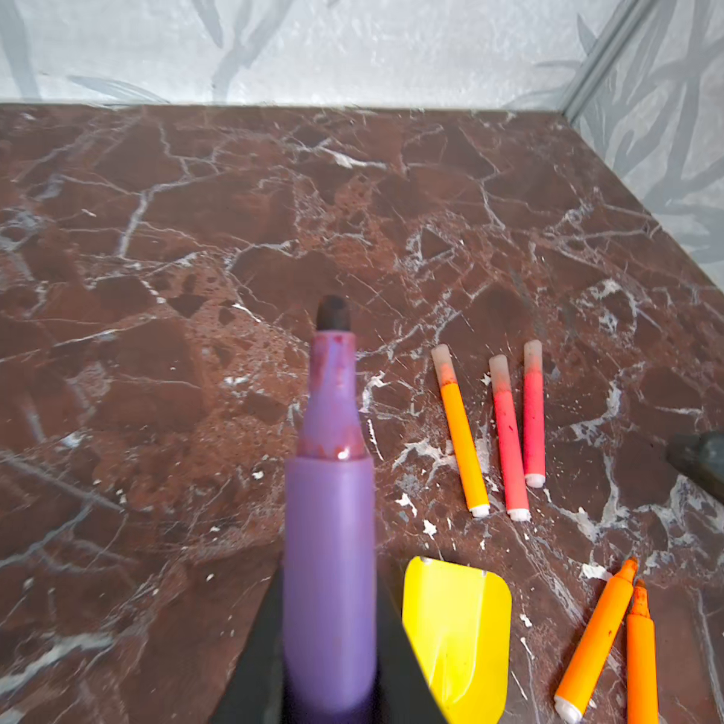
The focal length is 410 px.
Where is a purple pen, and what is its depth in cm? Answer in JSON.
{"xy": [330, 539], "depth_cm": 6.1}
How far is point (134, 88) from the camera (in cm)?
47.3
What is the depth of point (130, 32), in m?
0.436
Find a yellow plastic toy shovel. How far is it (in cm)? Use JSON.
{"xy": [459, 601], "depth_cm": 25.6}
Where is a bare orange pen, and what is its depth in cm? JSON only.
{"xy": [640, 627], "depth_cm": 27.8}
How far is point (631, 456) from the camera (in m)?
0.361
